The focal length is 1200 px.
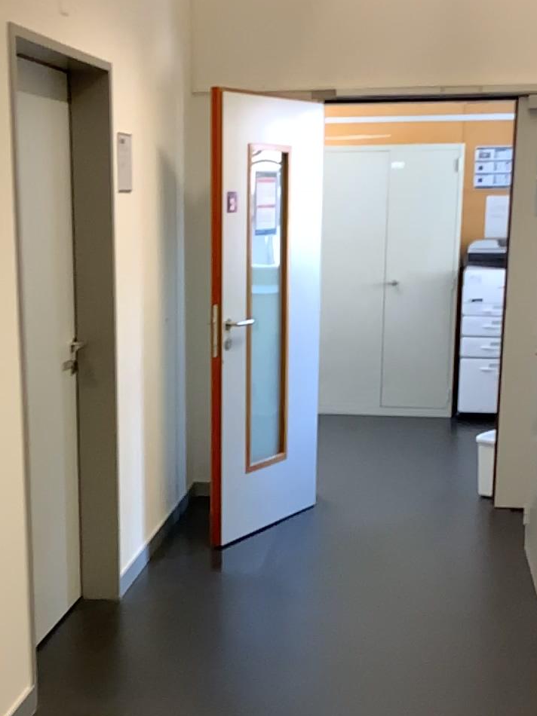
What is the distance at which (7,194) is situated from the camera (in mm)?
3419

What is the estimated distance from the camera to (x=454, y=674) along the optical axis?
391 cm

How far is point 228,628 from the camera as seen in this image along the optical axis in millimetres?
4328

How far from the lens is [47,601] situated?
4.36 meters

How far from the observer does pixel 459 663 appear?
4008 mm

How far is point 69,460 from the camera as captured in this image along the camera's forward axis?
177 inches

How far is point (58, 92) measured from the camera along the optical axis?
433 centimetres

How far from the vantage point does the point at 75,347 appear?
4512mm

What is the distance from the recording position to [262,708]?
3.65 meters
